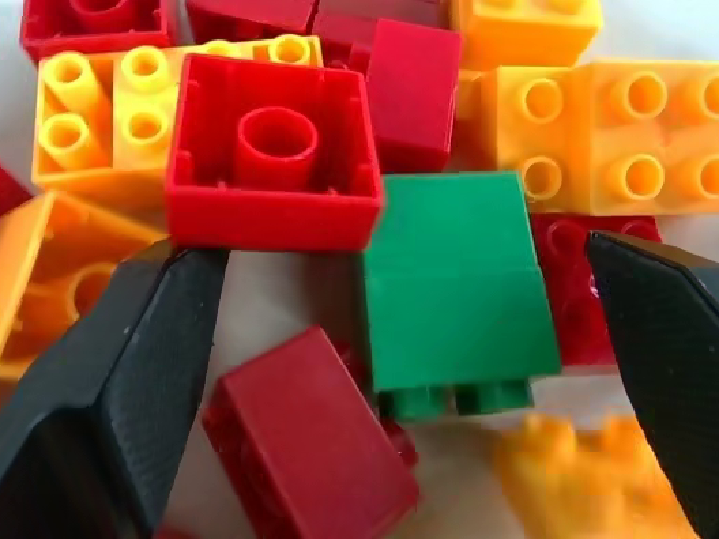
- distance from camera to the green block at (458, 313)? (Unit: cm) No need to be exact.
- approx. 10 centimeters
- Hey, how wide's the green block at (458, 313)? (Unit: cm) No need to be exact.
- approx. 3 centimeters
